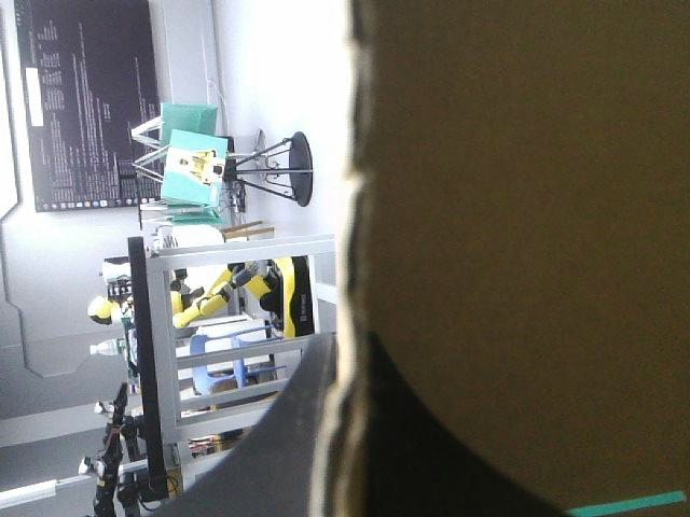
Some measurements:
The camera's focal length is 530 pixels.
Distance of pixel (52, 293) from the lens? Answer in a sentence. Pixel (52, 293) sits 4.943 metres from the camera.
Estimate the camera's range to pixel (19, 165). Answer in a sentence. Along the camera's viewing axis, pixel (19, 165) is 4.837 metres out.
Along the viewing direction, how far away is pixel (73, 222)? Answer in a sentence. From the viewpoint of this photo, pixel (73, 222) is 4.943 metres away.
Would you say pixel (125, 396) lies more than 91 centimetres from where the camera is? yes
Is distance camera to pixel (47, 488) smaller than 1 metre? no
